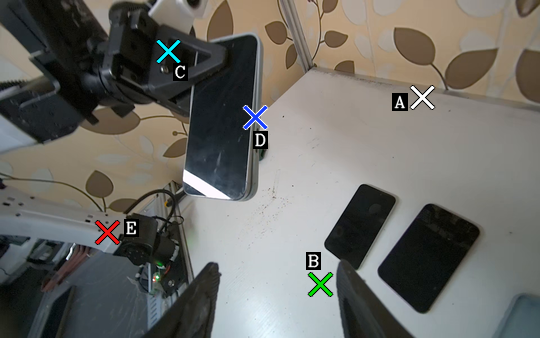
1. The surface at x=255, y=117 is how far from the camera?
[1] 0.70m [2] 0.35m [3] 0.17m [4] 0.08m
[3]
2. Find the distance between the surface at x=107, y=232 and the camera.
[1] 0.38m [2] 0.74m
[1]
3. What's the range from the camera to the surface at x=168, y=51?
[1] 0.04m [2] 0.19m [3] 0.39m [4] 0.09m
[2]
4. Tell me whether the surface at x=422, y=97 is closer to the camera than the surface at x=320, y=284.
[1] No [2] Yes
[1]
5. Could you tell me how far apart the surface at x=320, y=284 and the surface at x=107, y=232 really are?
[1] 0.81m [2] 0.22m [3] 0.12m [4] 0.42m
[4]
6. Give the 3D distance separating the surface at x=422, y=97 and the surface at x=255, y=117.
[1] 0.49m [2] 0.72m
[1]
